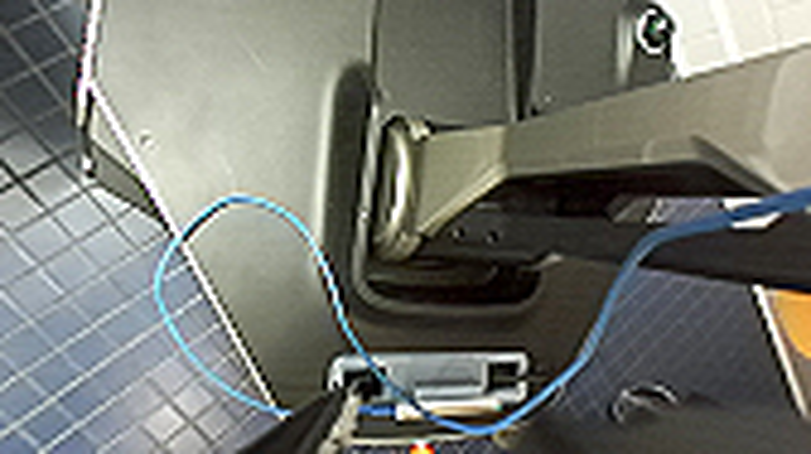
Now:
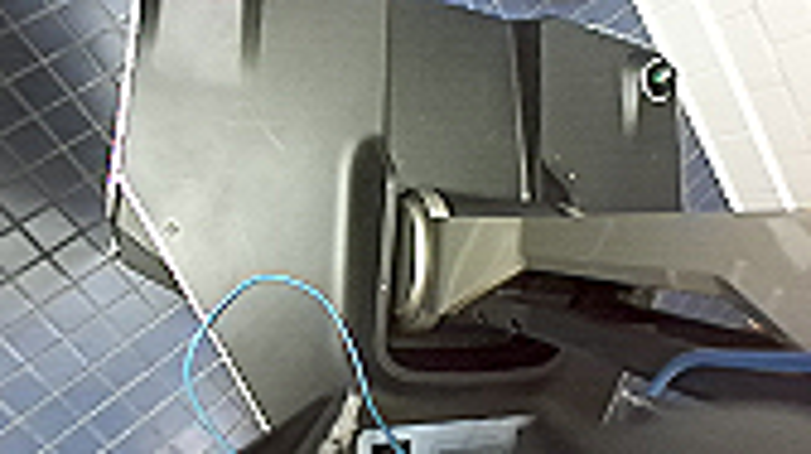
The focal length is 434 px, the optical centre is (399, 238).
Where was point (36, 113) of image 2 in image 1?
[6, 30]
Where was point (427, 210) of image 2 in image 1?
[411, 136]
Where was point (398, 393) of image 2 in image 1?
[375, 322]
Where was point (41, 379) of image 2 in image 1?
[13, 306]
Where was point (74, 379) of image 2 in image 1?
[50, 308]
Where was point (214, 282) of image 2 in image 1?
[190, 200]
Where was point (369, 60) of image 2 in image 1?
out of view
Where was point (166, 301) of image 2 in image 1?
[146, 232]
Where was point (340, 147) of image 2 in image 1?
[325, 70]
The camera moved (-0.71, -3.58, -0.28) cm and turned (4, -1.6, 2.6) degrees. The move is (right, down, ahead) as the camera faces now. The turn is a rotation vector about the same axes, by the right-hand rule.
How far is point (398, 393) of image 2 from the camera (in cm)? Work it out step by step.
In image 1: (375, 322)
Lens distortion: small
Without the rotation = (375, 322) rotated by (-4, 1.6, -2.6) degrees = (391, 355)
Parallax in y = 355 - 393 = -38 px
Pixels from centre = 355 - 238 = 117 px
Depth = (focal length * move down - pixels from centre * move ahead) / parallax = (434 * (-3.58) - 117 * (-0.28)) / (-38) = (-1553.72 - (-32.76)) / (-38) = -1520.96 / (-38) = 40.0 cm
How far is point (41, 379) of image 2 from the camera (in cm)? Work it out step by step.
In image 1: (13, 306)
Lens distortion: small
Without the rotation = (13, 306) rotated by (-4, 1.6, -2.6) degrees = (33, 353)
Parallax in y = 353 - 379 = -26 px
Pixels from centre = 353 - 238 = 115 px
Depth = (focal length * move down - pixels from centre * move ahead) / parallax = (434 * (-3.58) - 115 * (-0.28)) / (-26) = (-1553.72 - (-32.2)) / (-26) = -1521.52 / (-26) = 58.5 cm
